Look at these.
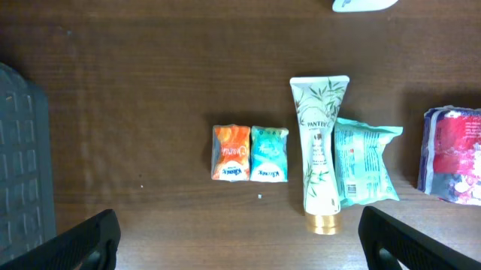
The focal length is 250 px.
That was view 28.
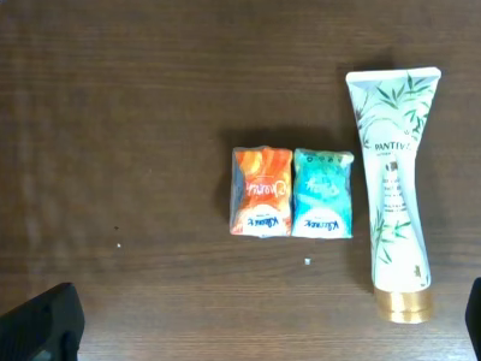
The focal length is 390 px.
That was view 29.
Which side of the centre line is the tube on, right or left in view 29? right
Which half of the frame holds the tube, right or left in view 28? right
